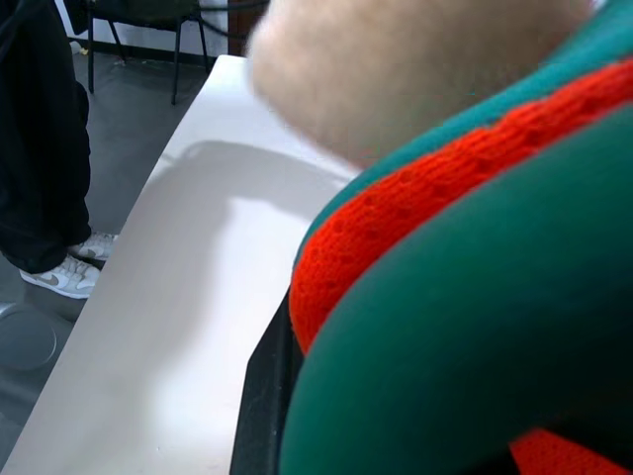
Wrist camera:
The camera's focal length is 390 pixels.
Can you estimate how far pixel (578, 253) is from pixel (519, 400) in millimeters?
23

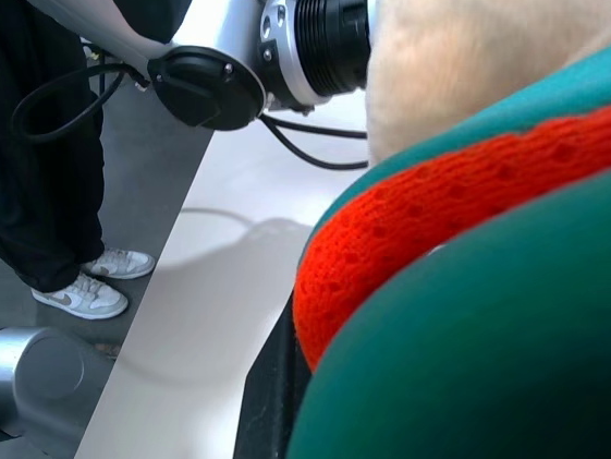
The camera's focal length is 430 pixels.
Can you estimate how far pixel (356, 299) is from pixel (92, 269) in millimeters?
1094

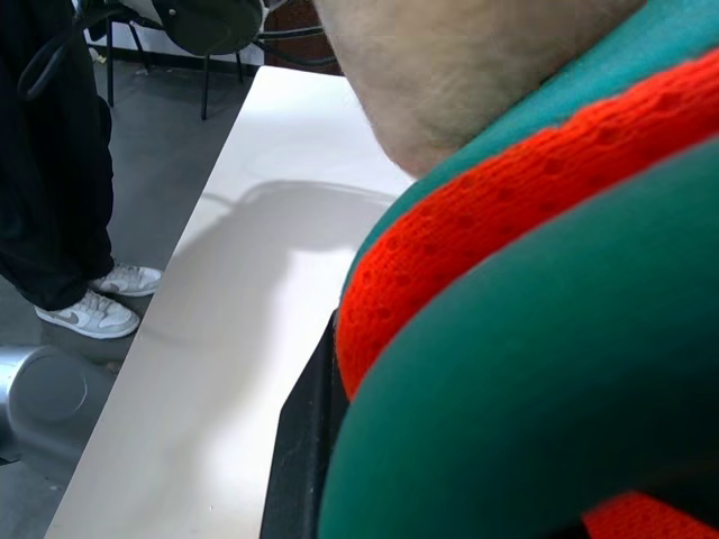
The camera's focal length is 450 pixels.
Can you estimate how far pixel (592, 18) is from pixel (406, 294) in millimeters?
48

